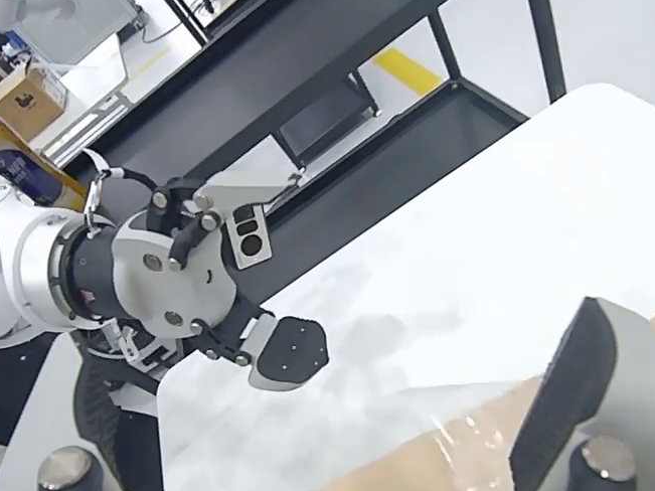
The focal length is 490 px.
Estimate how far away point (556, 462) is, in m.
0.08
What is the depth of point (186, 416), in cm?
50.5
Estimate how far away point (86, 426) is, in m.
0.09
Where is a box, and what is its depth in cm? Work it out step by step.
Pixel: (26, 97)
Endpoints: (3, 80), (55, 120)
Apparent span = sqrt((55 - 3)**2 + (120 - 80)**2) = 66 px
Actual span ~ 17.6 cm
Depth = focal length * actual span / apparent span = 490 * 17.6 / 66 = 130.7 cm
